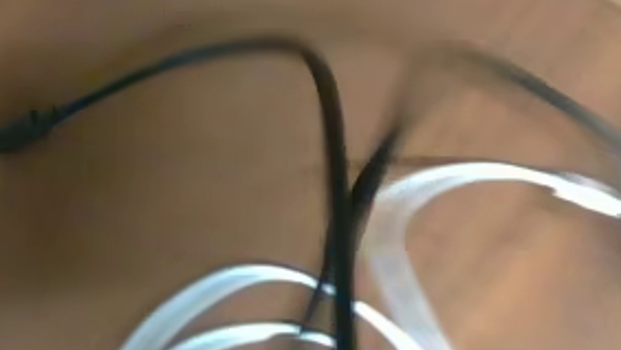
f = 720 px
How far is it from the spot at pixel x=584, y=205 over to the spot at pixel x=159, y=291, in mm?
151 millimetres or so.
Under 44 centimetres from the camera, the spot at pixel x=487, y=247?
Yes
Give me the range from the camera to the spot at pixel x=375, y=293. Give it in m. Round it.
0.24 metres or so.
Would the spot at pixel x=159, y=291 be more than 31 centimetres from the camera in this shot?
No
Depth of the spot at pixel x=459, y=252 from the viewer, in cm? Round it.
It's about 25 centimetres away.
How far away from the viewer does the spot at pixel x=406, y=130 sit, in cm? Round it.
26 centimetres from the camera.
